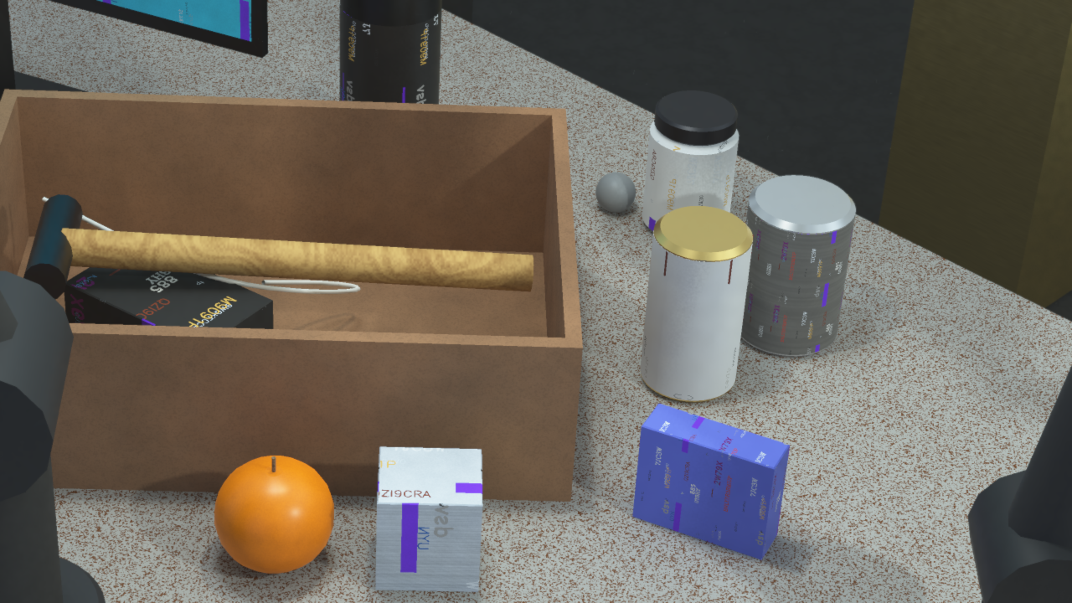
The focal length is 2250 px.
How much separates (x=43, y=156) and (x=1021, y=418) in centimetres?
71.6

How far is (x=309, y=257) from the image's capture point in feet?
4.823

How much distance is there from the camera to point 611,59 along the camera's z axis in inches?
132.20

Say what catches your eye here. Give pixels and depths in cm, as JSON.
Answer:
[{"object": "ball", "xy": [615, 192], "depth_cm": 171.5}, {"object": "jar", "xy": [690, 154], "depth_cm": 165.4}]

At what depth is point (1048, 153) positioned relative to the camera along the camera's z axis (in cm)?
266.3

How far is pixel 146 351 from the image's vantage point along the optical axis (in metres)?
1.366

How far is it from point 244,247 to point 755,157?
1752 mm

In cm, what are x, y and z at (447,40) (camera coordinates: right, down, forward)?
(-7.7, -22.7, 195.9)

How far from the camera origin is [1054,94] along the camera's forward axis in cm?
261.4

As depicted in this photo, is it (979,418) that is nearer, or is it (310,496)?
(310,496)

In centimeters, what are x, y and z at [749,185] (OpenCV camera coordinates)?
(16.9, -9.2, 178.1)

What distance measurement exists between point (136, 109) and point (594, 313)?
0.358 m

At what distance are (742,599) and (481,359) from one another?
0.215 meters

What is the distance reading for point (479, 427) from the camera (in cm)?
140.4

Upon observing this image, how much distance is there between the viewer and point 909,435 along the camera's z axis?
1.516 meters

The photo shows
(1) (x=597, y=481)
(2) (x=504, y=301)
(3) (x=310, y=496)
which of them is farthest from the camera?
(2) (x=504, y=301)

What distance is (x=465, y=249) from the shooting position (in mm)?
1674

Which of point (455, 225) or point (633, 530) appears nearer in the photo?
point (633, 530)
